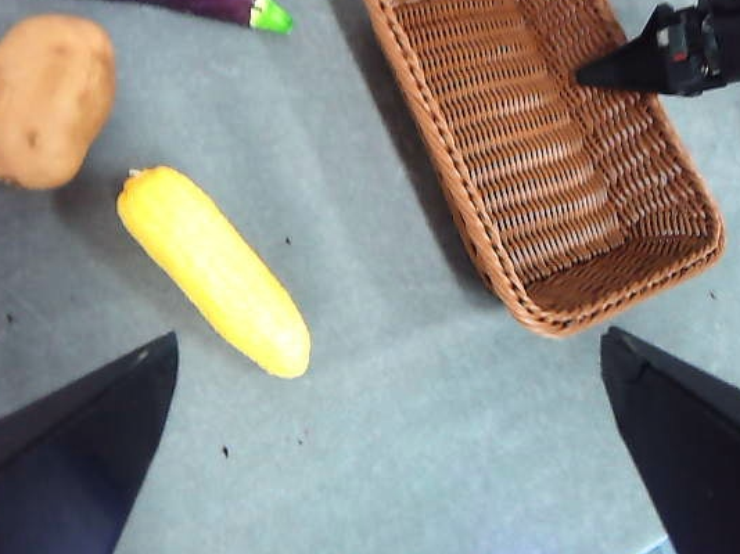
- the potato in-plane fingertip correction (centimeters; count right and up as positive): -17, 3
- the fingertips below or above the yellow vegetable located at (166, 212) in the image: below
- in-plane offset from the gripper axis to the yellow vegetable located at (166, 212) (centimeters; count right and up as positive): -11, -3
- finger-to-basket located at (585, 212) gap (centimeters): 37
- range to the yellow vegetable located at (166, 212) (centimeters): 32
